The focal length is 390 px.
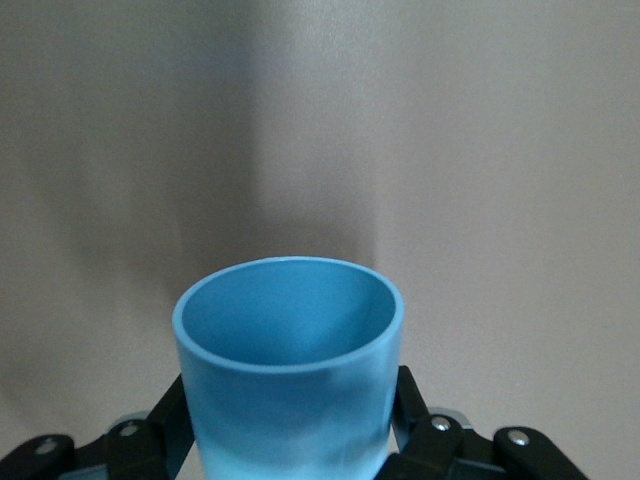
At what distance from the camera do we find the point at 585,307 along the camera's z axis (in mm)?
209

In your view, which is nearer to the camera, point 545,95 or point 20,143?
point 20,143

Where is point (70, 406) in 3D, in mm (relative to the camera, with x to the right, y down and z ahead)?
(-116, 76, 176)

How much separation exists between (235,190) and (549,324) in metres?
0.179

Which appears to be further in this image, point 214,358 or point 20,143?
point 20,143

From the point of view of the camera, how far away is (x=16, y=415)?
173 mm

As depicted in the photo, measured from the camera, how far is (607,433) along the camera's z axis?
222mm

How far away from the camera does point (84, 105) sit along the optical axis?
0.164m

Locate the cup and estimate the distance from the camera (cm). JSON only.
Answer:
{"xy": [290, 371], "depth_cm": 10.4}

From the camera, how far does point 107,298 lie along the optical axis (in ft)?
0.571

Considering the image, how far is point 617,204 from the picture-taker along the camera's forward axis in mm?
205

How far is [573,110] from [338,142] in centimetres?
12.4

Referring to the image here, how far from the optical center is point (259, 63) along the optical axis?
17.3 cm

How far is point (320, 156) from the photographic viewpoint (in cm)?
18.1

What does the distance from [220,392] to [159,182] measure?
0.102 m

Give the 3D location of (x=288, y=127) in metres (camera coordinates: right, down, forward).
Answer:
(-0.016, -0.052, 0.177)

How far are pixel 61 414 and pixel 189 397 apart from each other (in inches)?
3.93

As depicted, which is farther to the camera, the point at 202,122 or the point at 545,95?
the point at 545,95
